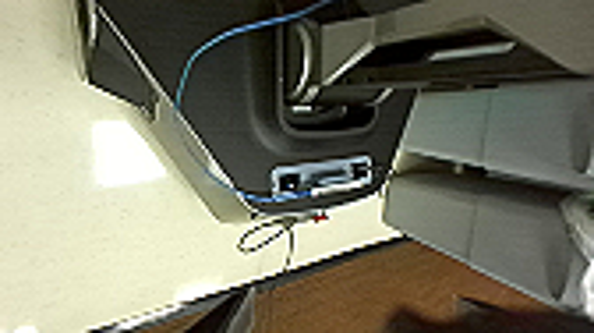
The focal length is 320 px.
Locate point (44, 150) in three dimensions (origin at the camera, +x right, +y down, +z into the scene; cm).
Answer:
(-51.3, -3.3, 65.0)

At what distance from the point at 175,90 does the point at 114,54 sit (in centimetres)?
8.2

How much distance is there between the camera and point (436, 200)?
104.9cm

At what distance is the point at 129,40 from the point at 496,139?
87.9 centimetres

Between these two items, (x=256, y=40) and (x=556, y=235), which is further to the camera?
(x=556, y=235)

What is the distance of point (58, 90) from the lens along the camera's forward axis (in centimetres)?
63.8

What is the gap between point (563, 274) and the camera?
0.80 metres

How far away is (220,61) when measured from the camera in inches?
17.88

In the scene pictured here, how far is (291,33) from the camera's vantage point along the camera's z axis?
445mm

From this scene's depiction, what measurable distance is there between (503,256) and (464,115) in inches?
16.35

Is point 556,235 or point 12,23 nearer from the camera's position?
point 12,23

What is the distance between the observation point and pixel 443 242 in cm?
103.9

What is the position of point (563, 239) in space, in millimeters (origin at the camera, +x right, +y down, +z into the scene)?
(664, 180, 796)

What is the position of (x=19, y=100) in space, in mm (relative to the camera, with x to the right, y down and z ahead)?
(-530, -125, 611)

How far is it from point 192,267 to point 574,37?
33.63 inches

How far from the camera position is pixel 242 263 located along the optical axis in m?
0.92

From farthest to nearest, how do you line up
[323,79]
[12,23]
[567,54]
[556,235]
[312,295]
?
[312,295]
[556,235]
[12,23]
[323,79]
[567,54]

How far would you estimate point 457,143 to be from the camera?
0.95 meters

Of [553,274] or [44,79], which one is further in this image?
[553,274]

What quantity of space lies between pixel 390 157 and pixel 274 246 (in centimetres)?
46.5

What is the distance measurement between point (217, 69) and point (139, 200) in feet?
1.48

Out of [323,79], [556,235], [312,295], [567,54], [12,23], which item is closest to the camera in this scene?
[567,54]

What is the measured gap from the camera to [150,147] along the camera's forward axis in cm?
74.4
